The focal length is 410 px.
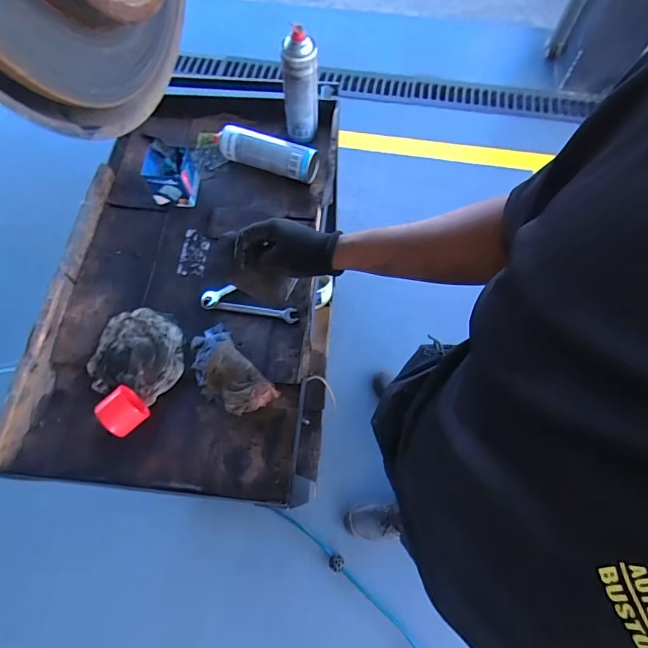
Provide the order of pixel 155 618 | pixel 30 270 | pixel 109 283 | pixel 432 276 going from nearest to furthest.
1. pixel 432 276
2. pixel 109 283
3. pixel 155 618
4. pixel 30 270

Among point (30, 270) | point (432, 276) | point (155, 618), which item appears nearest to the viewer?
point (432, 276)

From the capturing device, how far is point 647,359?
206 mm

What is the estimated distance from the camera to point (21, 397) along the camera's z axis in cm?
65.2

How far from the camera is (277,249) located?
1.736 ft

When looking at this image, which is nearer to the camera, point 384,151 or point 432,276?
point 432,276

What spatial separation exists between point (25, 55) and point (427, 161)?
1.845 m

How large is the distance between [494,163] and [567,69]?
1.611 feet

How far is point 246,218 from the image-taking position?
81.9 centimetres

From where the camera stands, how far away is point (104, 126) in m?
0.280

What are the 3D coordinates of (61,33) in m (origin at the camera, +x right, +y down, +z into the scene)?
(-0.146, -0.161, 0.230)

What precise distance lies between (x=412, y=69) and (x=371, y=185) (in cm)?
112.1

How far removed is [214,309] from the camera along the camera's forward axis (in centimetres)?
74.5

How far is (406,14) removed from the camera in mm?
2157

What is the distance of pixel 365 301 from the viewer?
4.396ft

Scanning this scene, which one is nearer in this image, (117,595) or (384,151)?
(117,595)

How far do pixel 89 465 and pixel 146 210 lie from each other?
488mm

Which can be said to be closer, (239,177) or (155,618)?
(239,177)

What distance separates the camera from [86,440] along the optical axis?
0.671 m

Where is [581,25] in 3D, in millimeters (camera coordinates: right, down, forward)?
(1043, -1211, 1683)

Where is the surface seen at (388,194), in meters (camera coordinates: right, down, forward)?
(0.287, -0.580, 1.854)

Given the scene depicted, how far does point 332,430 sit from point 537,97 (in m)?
1.741

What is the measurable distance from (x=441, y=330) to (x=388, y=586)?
799 millimetres
